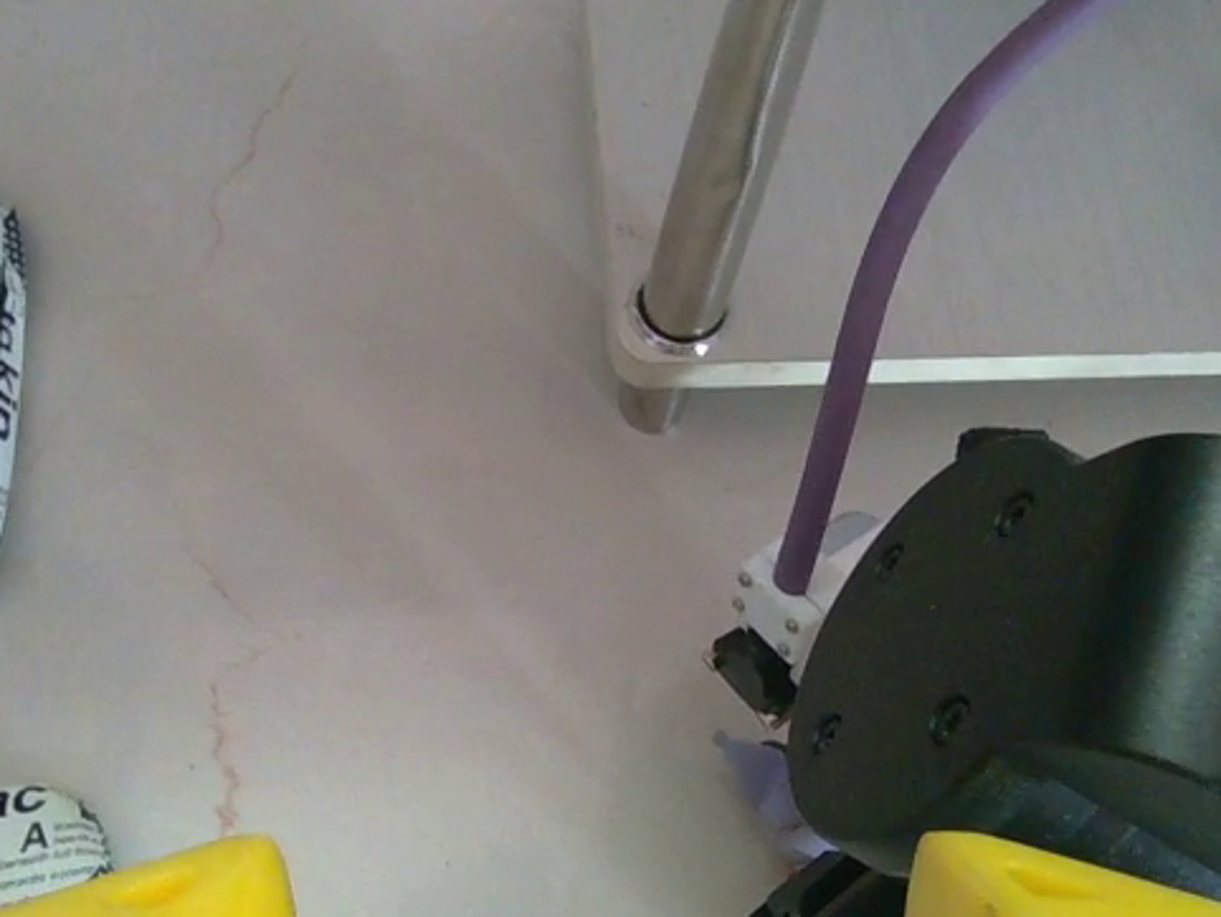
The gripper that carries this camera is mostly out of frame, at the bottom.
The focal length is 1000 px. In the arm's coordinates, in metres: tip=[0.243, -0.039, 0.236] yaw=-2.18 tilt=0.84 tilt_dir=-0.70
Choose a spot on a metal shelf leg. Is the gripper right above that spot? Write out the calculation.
Metal shelf leg: pixel (735, 138)
Going straight down, the gripper lands at: (527, 912)
Error right in the picture: about 0.041 m
Error up in the picture: about 0.164 m
Picture right, in the arm's axes = (cos(yaw), sin(yaw)) = (cos(-2.18), sin(-2.18)) = (-0.572, -0.820)
Picture up, in the arm's axes = (-sin(yaw), cos(yaw)) = (0.820, -0.572)
Move = error right * picture right + error up * picture up = 0.041 * (-0.572, -0.820) + 0.164 * (0.820, -0.572) = (0.111, -0.127) m
New position = tip + move = (0.243, -0.039) + (0.111, -0.127) = (0.354, -0.166) m
Distance to move = sqrt(0.111^2 + (-0.127)^2) = 0.169 m
Lined up (within 0.02 m)? 0.169 >= 0.02, so no
